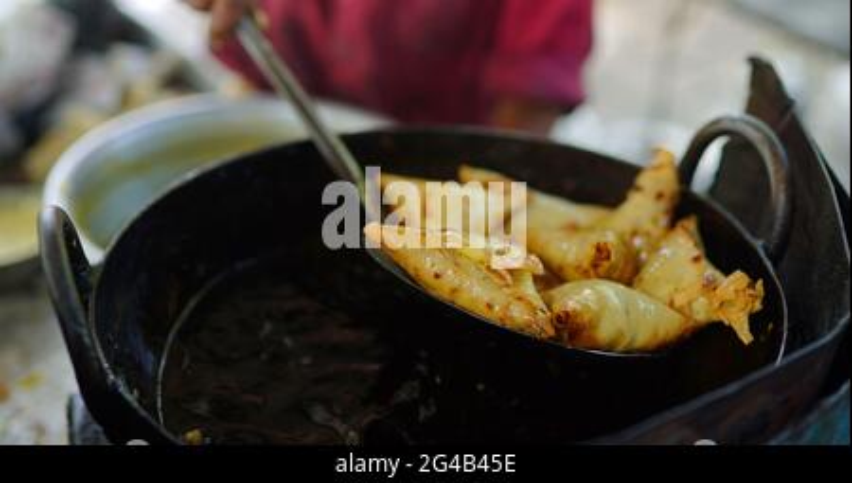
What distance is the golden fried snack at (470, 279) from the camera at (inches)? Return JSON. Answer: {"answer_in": 24}
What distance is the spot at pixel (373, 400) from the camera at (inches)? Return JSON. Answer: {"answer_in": 25}
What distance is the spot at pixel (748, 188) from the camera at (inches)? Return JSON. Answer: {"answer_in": 28}
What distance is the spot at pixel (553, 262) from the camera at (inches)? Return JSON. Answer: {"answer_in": 26}
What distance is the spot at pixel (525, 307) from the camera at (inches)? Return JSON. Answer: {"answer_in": 23}
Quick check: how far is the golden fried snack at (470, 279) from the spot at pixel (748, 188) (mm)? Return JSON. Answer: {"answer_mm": 202}
